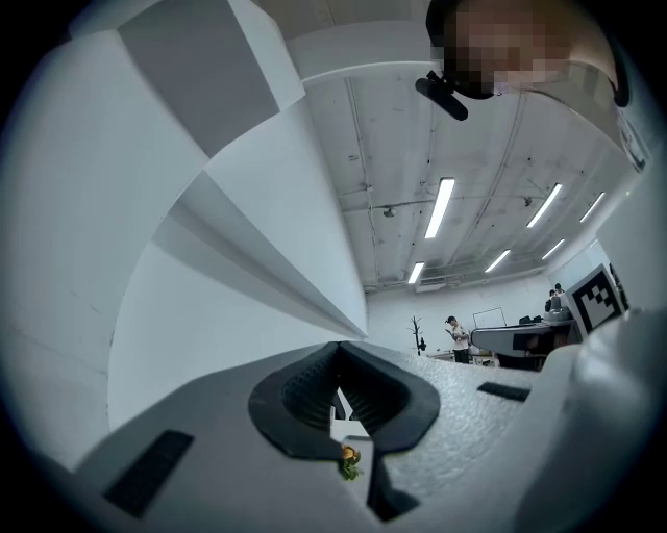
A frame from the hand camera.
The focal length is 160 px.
The surface at (465, 211) is farther from the camera than the surface at (343, 121) by 1.43m.
The surface at (428, 243) is farther from the camera than the surface at (321, 256) by 2.57m.
The surface at (456, 247) is farther from the camera than the surface at (471, 212) by 1.07m.
A straight line from the surface at (465, 211) to the surface at (321, 256) would be 3.55m long.
The camera's distance to the surface at (195, 328) comes out to 0.34m.
